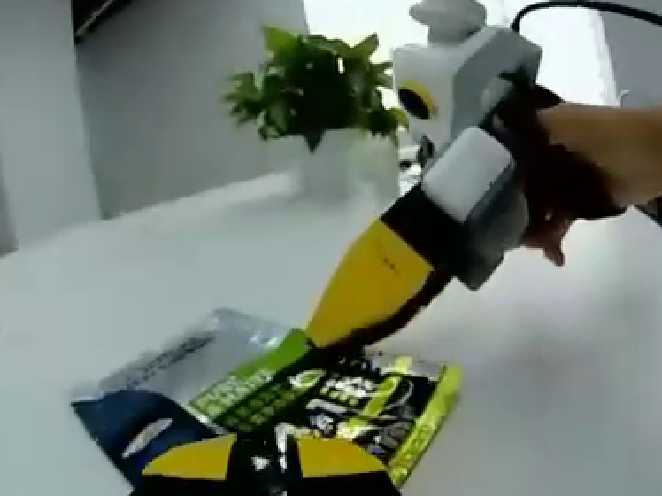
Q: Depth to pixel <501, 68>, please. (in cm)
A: 14.8
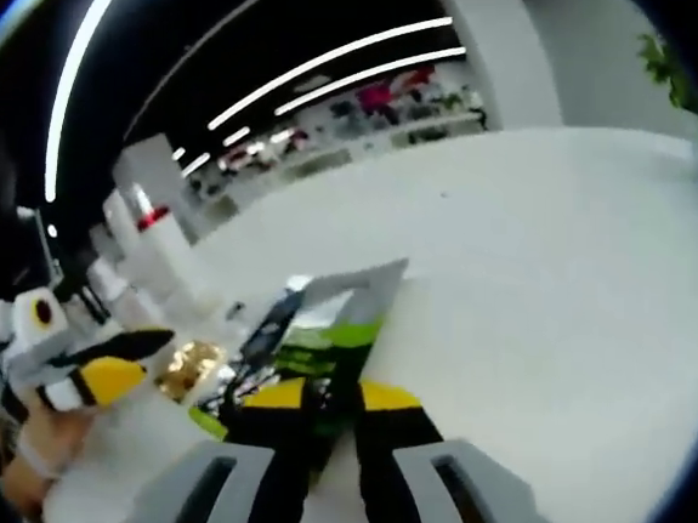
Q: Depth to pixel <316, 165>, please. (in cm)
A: 265.6
